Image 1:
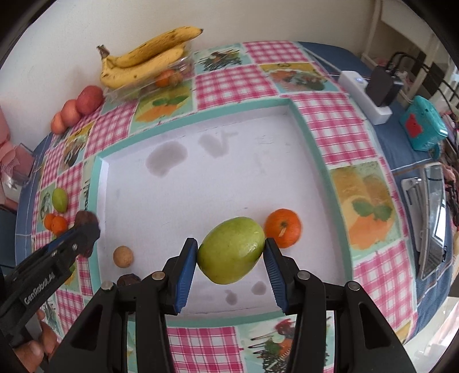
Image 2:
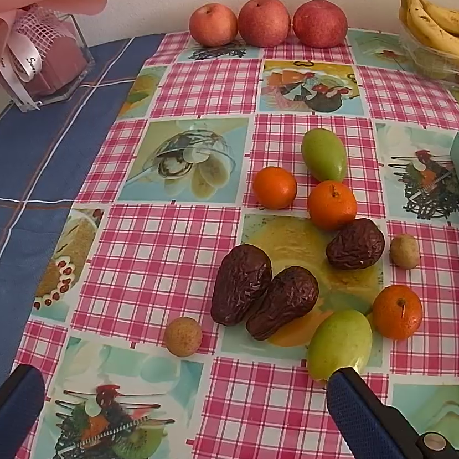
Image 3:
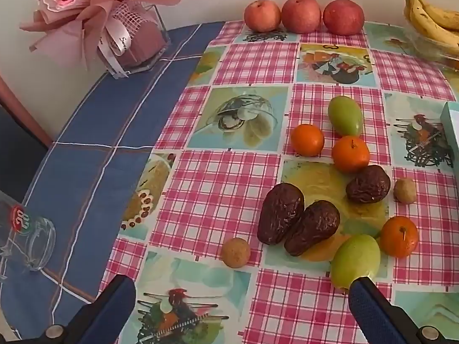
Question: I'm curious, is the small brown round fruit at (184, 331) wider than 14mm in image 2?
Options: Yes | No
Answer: Yes

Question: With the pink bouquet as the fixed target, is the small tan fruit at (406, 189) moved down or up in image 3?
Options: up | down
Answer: up

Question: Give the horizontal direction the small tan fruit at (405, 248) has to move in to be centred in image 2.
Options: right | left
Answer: left

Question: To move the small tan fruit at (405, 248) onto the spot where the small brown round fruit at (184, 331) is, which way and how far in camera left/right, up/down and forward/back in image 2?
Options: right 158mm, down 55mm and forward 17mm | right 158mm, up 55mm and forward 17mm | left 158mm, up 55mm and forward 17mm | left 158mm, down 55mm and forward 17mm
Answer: left 158mm, down 55mm and forward 17mm

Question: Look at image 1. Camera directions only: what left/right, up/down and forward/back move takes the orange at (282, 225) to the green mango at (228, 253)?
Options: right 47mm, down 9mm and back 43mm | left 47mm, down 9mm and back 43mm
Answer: left 47mm, down 9mm and back 43mm

